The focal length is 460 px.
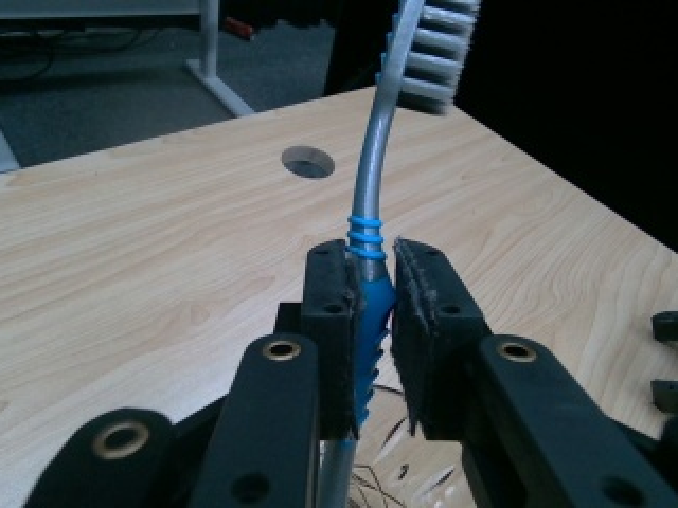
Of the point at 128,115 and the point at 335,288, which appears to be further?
the point at 128,115

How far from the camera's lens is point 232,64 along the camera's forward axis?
1.834 m

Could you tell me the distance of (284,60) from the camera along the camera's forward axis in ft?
6.461

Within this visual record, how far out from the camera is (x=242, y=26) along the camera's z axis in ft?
6.544

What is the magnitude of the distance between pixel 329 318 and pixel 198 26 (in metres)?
2.135

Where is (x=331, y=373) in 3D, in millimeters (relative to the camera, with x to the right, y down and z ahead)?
(-1, 20, 78)

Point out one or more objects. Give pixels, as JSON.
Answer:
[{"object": "clear glass mug", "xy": [386, 466]}, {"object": "toothbrush", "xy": [369, 227]}]

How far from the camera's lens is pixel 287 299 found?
0.999 feet

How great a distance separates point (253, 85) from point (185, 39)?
1.376ft

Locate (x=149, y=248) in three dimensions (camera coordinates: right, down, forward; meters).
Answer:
(-0.128, -0.004, 0.305)

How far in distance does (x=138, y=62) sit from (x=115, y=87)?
0.665ft

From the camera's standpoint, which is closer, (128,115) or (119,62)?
(128,115)

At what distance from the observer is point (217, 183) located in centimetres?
36.5

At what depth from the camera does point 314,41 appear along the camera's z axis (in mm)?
2183

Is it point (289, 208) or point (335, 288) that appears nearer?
point (335, 288)

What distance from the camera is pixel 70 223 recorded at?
30.3cm

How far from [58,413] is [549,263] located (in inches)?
14.64

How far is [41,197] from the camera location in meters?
0.311
